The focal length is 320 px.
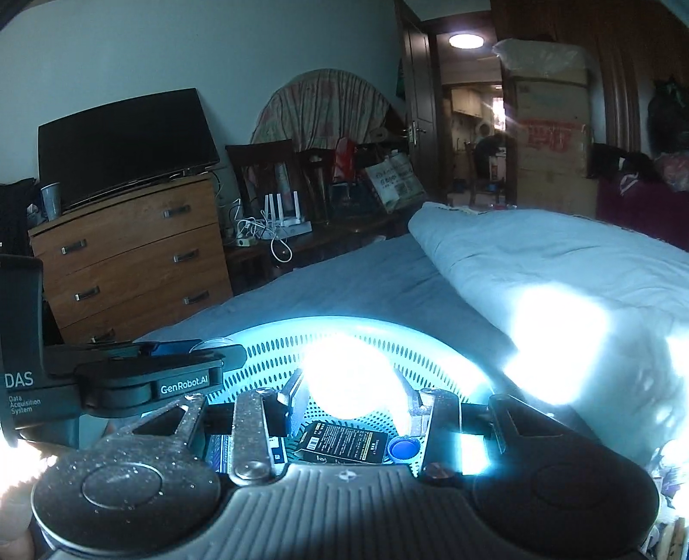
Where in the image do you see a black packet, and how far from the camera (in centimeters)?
(340, 442), 34.6 centimeters

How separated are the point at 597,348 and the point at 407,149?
2098 mm

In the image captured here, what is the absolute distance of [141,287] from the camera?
1.074m

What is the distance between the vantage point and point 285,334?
43.1cm

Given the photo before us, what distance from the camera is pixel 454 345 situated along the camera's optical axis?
0.559 metres

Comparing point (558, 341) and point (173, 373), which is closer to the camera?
point (173, 373)

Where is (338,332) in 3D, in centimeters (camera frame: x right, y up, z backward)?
(-1.5, -4.9, -44.6)

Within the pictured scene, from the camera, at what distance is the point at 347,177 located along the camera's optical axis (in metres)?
1.992

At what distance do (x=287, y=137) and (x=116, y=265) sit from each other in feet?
4.129

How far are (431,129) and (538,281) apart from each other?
2219 mm

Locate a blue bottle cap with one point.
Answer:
(404, 449)

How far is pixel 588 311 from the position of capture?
40.7 cm

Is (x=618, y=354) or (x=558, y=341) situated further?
(x=558, y=341)

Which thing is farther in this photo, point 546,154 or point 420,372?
point 546,154

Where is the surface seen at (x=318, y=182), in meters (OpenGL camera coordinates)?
(-0.196, 0.740, -1.964)

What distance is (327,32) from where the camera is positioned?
1676 millimetres

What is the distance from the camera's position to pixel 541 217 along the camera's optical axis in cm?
76.2

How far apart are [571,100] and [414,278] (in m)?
1.348

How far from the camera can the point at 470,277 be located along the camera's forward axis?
0.652 meters

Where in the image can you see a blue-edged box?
(224, 452)
